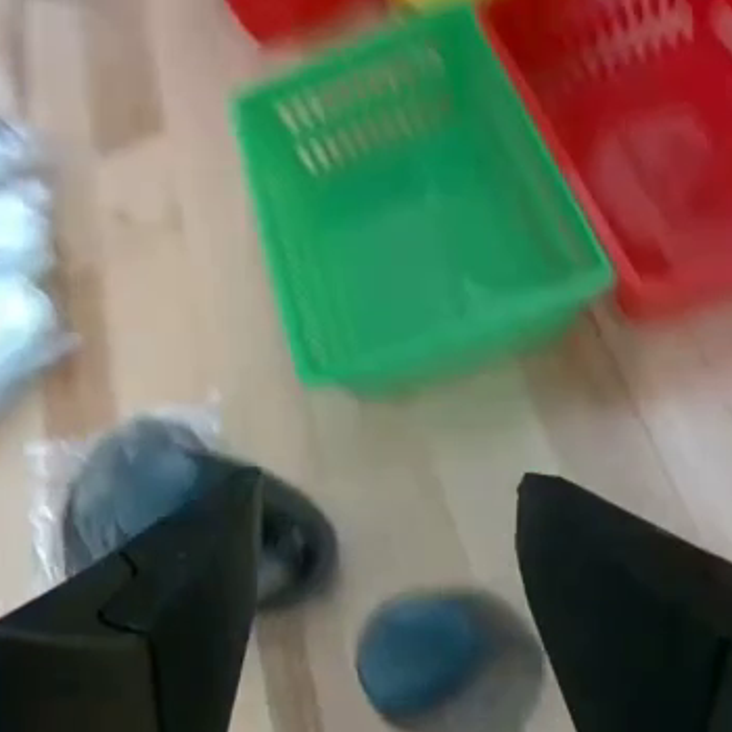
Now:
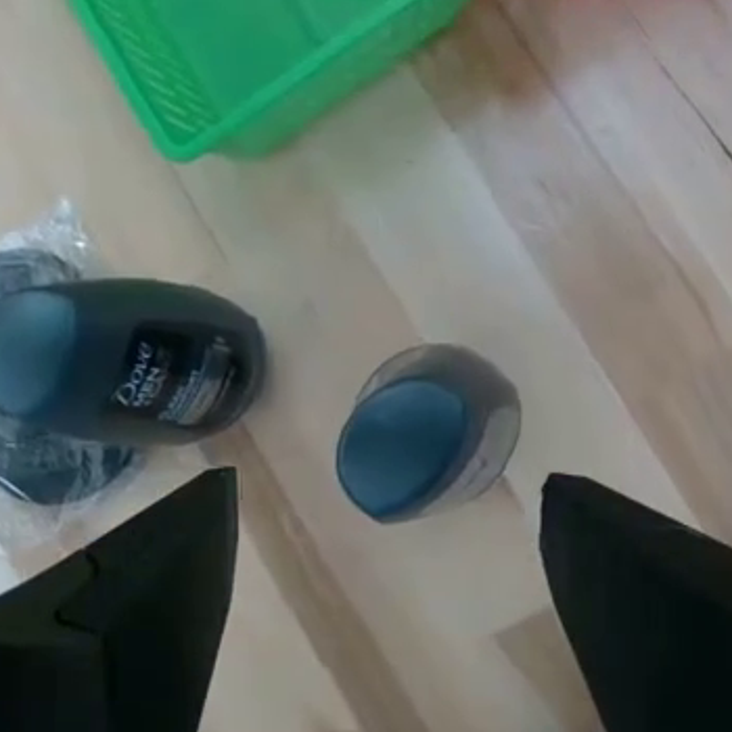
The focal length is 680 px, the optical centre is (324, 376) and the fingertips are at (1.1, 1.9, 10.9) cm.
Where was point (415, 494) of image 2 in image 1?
[415, 695]
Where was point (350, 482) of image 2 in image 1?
[364, 666]
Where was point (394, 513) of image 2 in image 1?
[395, 709]
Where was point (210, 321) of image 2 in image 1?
[293, 513]
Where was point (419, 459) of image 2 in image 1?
[424, 663]
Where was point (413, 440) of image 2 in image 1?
[422, 643]
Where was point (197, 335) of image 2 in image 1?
[279, 520]
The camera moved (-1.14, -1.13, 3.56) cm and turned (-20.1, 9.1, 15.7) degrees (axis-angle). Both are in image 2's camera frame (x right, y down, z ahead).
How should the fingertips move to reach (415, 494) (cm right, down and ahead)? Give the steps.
In image 1: (415, 695)
Lens distortion: small
Corrected for the turn = (415, 695) rotated by (20.1, -9.1, -15.7) degrees = (347, 418)
Parallax in y = 418 − 494 = -76 px
Pixels from centre = 418 − 376 = 42 px
Depth = (focal length × move down − pixels from centre × move ahead) / parallax = (680 × (-1.13) − 42 × 3.56) / (-76) = (-768.4 − 149.52) / (-76) = -917.92 / (-76) = 12.1 cm
Right of the camera = (x − centre x) × depth / focal length = (415 − 324) × 12.1 / 680 = 1.6 cm
Down from the camera = (y − centre y) × depth / focal length = (494 − 376) × 12.1 / 680 = 2.1 cm
From the fingertips = (right, down, depth) − fingertips = (1.6, 2.1, 12.1) − (1.1, 1.9, 10.9) = (0.5, 0.2, 1.2) cm
Would the fingertips close on that exact spot? maybe
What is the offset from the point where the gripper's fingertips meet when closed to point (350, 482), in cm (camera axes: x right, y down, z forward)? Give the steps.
In image 1: (364, 666)
Lens distortion: small
Corrected for the turn = (364, 666) rotated by (20.1, -9.1, -15.7) degrees = (297, 408)
Parallax in y = 408 − 482 = -74 px
Pixels from centre = 408 − 376 = 32 px
Depth = (focal length × move down − pixels from centre × move ahead) / parallax = (680 × (-1.13) − 32 × 3.56) / (-74) = (-768.4 − 113.92) / (-74) = -882.32 / (-74) = 11.9 cm
Right of the camera = (x − centre x) × depth / focal length = (350 − 324) × 11.9 / 680 = 0.5 cm
Down from the camera = (y − centre y) × depth / focal length = (482 − 376) × 11.9 / 680 = 1.9 cm
From the fingertips = (right, down, depth) − fingertips = (0.5, 1.9, 11.9) − (1.1, 1.9, 10.9) = (-0.6, 0.0, 1.0) cm
Would the fingertips close on that exact spot? maybe
